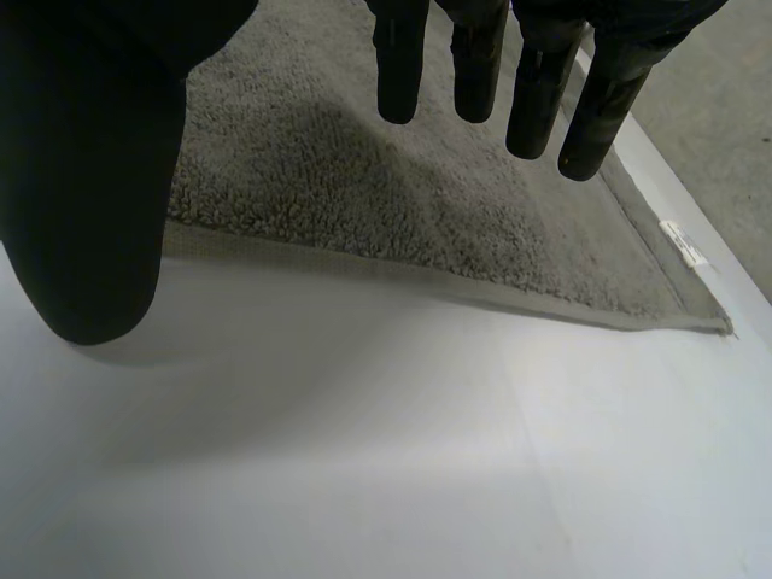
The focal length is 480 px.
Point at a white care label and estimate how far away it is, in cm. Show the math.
Location: (692, 256)
Edge pixels: (665, 221), (698, 264)
Apparent size = sqrt((698 - 665)^2 + (264 - 221)^2) = 54 px
True size ≈ 4.3 cm
Depth = focal length * true size / apparent size = 480 * 4.3 / 54 = 38.2 cm
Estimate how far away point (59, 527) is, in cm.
9.2
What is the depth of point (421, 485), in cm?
13.5
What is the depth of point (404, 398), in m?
0.15
